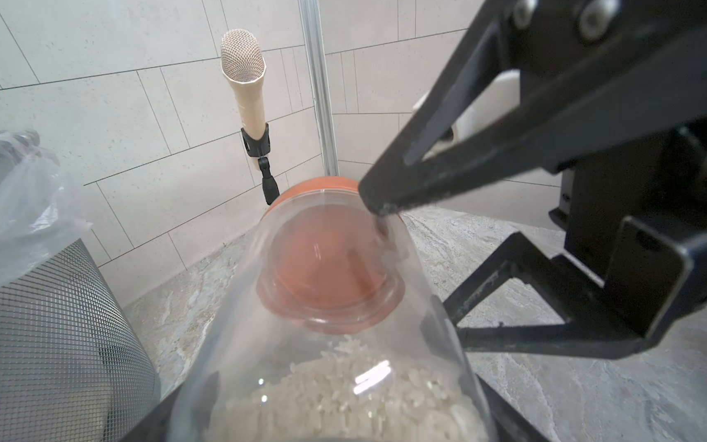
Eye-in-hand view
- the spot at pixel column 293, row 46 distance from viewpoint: 26.5 inches
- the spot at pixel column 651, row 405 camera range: 10.5 inches
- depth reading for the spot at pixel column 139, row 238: 18.6 inches
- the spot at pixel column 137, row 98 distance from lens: 17.3 inches
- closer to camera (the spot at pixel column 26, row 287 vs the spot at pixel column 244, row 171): the spot at pixel column 26, row 287
